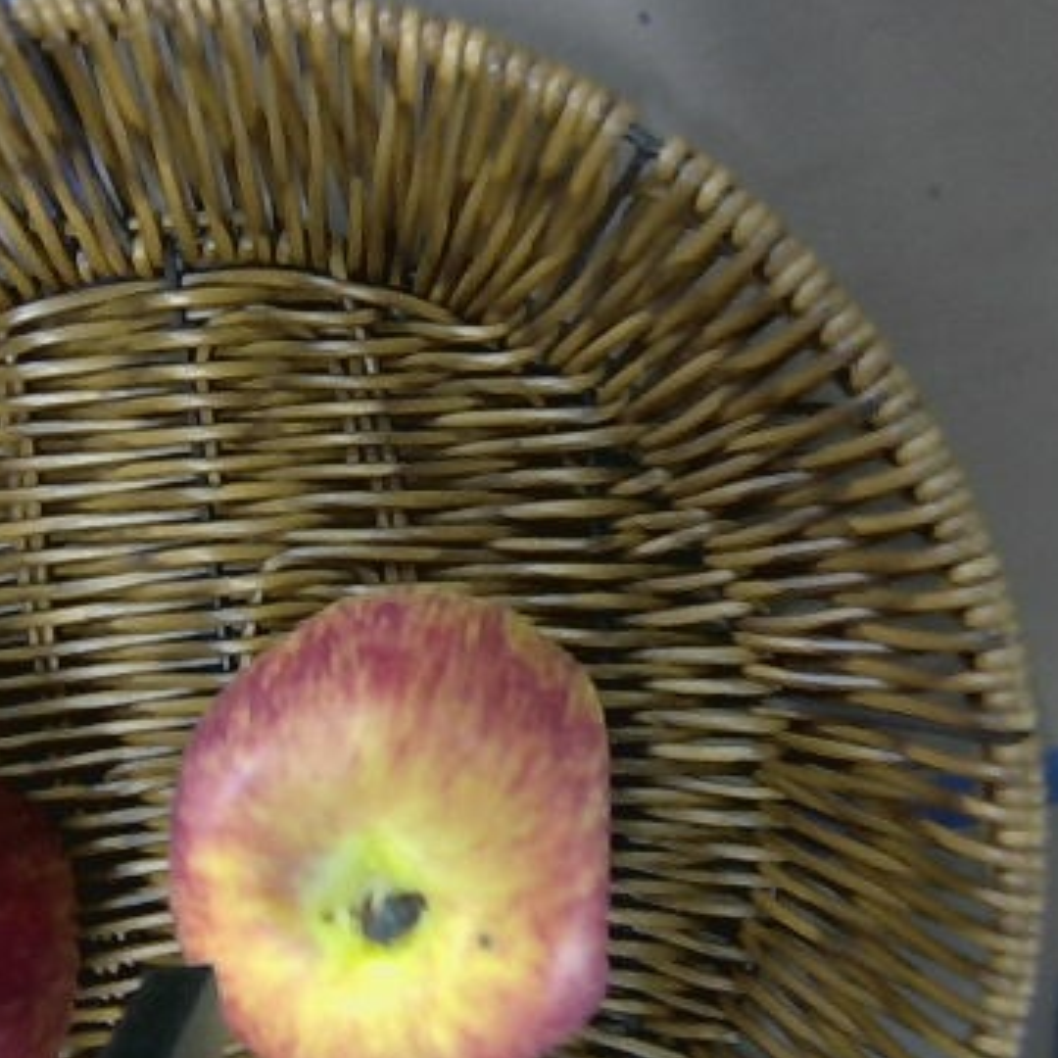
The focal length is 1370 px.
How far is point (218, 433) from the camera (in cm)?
23.6
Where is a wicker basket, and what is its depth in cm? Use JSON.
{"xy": [92, 330], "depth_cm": 23.4}
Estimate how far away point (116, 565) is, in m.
0.242
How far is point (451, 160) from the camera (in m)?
0.206
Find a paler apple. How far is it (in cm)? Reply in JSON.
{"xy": [392, 800], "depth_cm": 17.5}
